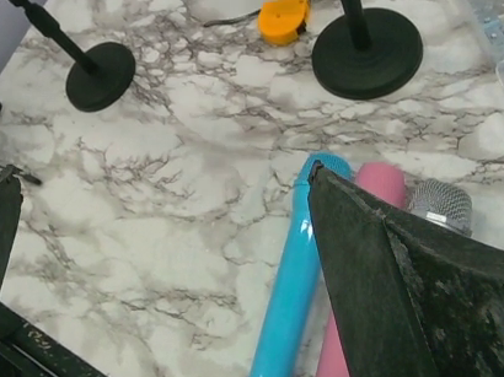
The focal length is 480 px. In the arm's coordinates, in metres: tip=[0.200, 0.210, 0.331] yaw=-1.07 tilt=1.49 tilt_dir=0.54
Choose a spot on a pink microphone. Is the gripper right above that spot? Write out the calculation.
Pink microphone: pixel (380, 179)
Going straight down, the gripper lands at: (352, 346)
Gap right in the image: about 0.054 m
Gap up in the image: about 0.116 m
Image right, in the arm's axes = (cos(yaw), sin(yaw)) = (cos(-1.07), sin(-1.07)) = (0.480, -0.877)
Image up, in the arm's axes = (-sin(yaw), cos(yaw)) = (0.877, 0.480)
Move = gap right * image right + gap up * image up = 0.054 * (0.480, -0.877) + 0.116 * (0.877, 0.480) = (0.128, 0.008) m
Target = tip + move = (0.200, 0.210) + (0.128, 0.008) = (0.328, 0.218) m
Length of the move = sqrt(0.128^2 + 0.008^2) = 0.128 m
Lined up (within 0.02 m)? 0.128 >= 0.02, so no
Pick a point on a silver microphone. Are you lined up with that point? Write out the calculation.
Silver microphone: pixel (443, 204)
Going straight down, the gripper lands at: (352, 346)
Gap right in the image: about 0.093 m
Gap up in the image: about 0.083 m
Image right, in the arm's axes = (cos(yaw), sin(yaw)) = (cos(-1.07), sin(-1.07)) = (0.480, -0.877)
Image up, in the arm's axes = (-sin(yaw), cos(yaw)) = (0.877, 0.480)
Move = gap right * image right + gap up * image up = 0.093 * (0.480, -0.877) + 0.083 * (0.877, 0.480) = (0.117, -0.042) m
Target = tip + move = (0.200, 0.210) + (0.117, -0.042) = (0.317, 0.168) m
Length of the move = sqrt(0.117^2 + (-0.042)^2) = 0.124 m
Lined up (within 0.02 m)? 0.124 >= 0.02, so no
